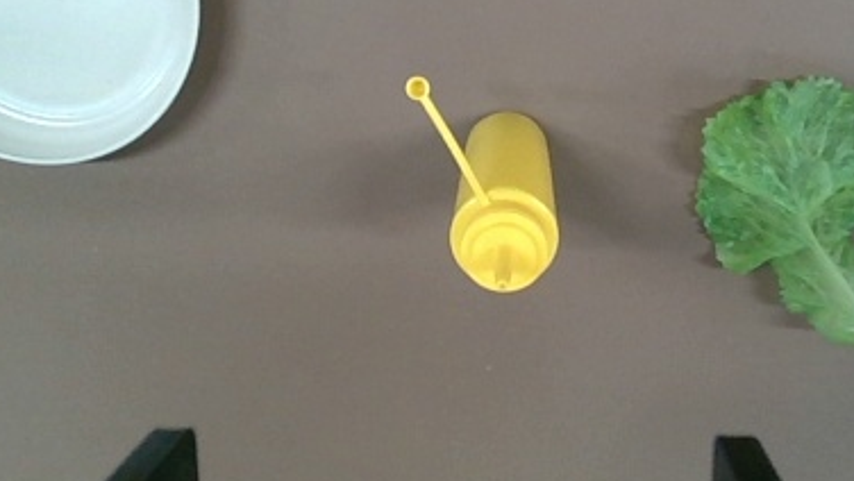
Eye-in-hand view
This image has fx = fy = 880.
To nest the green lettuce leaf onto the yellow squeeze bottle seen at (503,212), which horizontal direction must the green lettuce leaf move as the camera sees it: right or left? Left
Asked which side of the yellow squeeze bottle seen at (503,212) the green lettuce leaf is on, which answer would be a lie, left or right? Left
